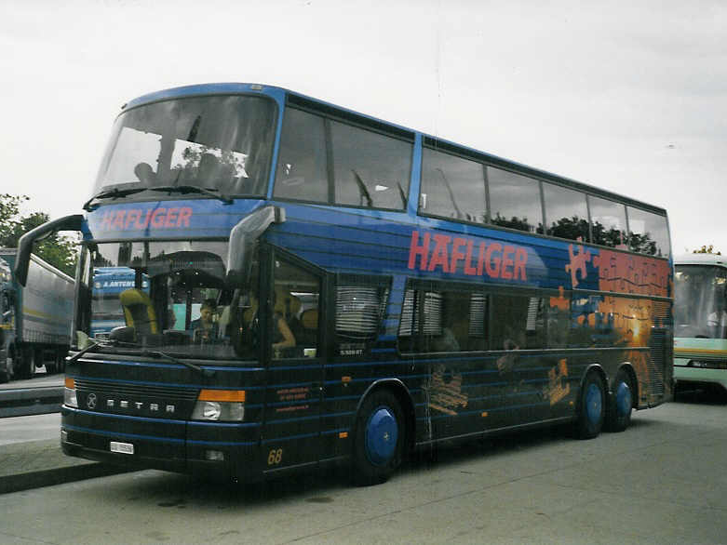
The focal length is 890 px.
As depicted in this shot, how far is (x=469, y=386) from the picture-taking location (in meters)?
10.4

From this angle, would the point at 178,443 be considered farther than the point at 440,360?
No

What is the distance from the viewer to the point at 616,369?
14077mm

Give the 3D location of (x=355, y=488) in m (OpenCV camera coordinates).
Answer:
(-0.08, 2.11, 8.68)

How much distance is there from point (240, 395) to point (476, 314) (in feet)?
13.2

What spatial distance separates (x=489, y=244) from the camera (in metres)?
10.8

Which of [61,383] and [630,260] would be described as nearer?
[61,383]

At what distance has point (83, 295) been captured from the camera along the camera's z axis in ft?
26.6

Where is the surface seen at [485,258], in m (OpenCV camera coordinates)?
(1.47, -0.17, 10.74)

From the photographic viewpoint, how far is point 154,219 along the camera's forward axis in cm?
763

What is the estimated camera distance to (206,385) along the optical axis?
288 inches

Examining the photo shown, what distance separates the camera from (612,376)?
45.8 ft

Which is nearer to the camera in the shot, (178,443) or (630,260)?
(178,443)

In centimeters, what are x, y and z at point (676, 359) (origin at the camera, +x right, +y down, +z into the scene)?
(660, 184, 1884)

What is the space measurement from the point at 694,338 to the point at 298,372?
12934mm

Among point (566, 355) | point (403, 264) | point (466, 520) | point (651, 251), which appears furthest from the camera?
point (651, 251)

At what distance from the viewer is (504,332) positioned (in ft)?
36.5

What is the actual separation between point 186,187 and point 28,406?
3.42 meters

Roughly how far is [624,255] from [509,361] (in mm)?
4049

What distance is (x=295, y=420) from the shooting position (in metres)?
7.88

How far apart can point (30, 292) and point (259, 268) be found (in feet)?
60.4

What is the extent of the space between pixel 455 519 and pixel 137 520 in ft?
8.46

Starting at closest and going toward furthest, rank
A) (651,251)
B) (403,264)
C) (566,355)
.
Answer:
(403,264)
(566,355)
(651,251)
